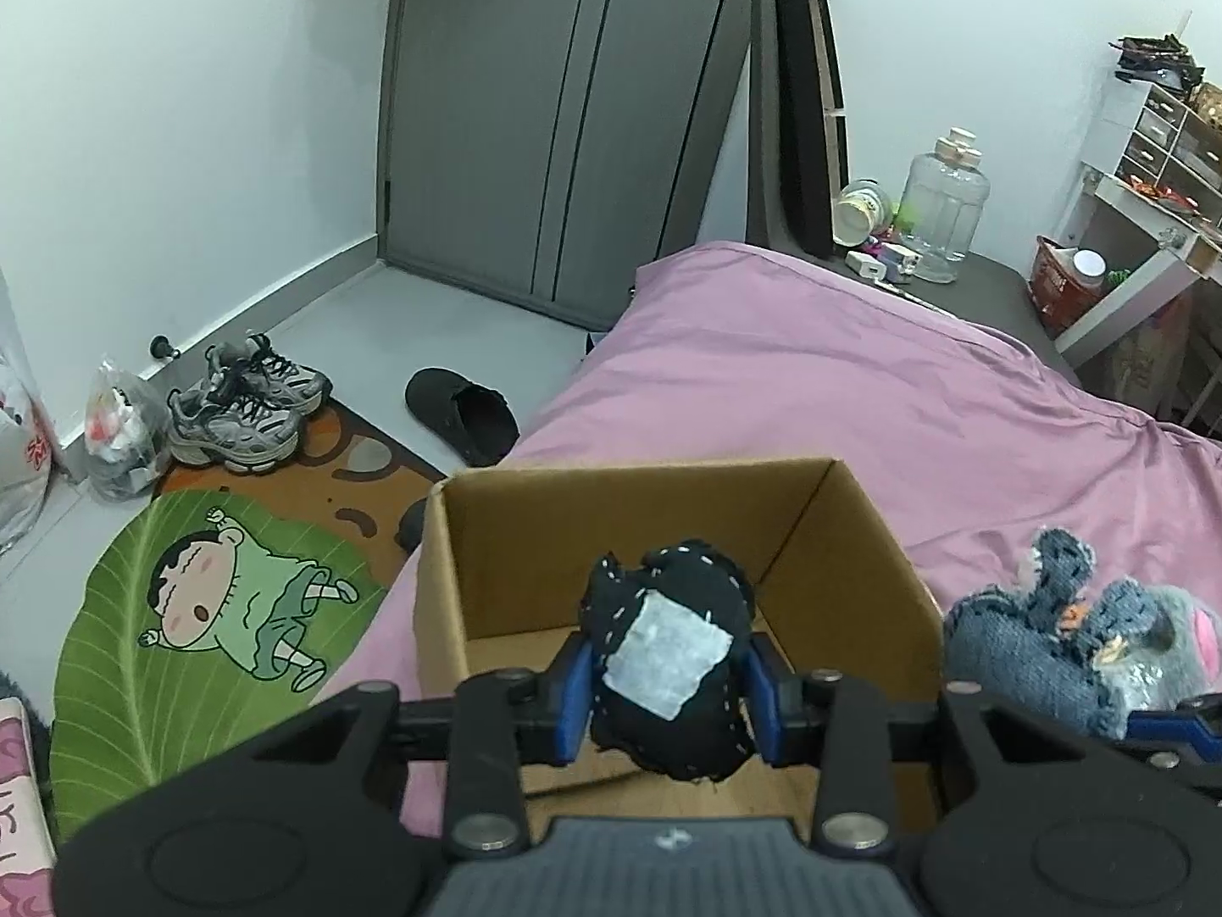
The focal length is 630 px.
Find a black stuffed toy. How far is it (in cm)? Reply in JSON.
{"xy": [666, 660], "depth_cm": 13.6}
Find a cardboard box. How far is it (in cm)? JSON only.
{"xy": [857, 543], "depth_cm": 23.9}
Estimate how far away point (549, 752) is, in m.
0.101
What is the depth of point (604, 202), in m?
1.176
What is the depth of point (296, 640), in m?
0.695
